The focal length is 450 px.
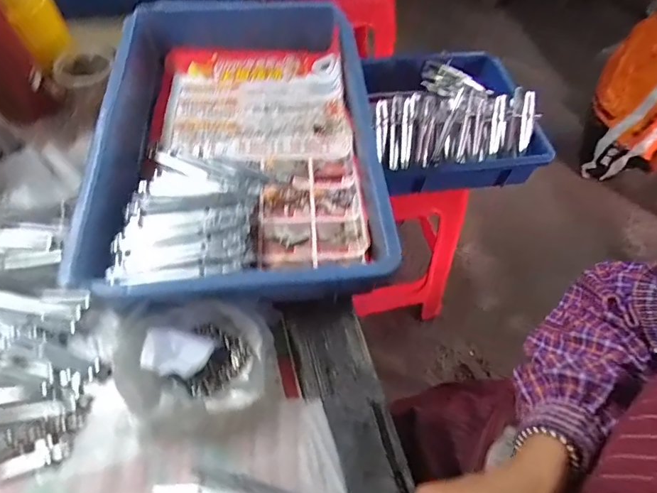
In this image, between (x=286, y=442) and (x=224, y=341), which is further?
(x=224, y=341)

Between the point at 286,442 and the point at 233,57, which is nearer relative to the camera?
the point at 286,442

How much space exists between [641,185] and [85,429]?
5.274 ft

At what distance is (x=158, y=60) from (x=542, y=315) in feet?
3.748

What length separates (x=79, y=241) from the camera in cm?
39.4

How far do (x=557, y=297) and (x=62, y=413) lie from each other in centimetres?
125.2

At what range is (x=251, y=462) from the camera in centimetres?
37.7

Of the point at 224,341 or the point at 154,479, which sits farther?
the point at 224,341

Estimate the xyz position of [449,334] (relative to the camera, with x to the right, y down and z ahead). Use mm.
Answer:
(306, 222, 1118)

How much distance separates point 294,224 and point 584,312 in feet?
0.983

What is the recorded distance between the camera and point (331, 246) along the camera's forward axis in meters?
0.487

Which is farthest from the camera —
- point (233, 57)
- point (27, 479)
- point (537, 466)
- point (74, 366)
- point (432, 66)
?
point (432, 66)

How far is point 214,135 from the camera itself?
0.564m

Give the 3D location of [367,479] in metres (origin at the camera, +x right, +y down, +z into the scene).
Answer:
(0.031, 0.186, 0.356)

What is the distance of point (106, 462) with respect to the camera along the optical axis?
1.198 feet

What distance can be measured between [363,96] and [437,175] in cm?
24.5

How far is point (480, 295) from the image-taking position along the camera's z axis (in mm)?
1182

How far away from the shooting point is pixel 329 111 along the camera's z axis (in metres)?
0.596

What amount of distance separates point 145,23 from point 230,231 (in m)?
0.334

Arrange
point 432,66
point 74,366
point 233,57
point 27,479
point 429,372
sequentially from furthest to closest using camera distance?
point 429,372 → point 432,66 → point 233,57 → point 74,366 → point 27,479

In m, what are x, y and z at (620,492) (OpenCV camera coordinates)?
(0.185, 0.155, 0.280)

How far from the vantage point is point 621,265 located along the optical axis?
1.369 ft

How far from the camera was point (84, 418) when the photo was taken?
0.383 m
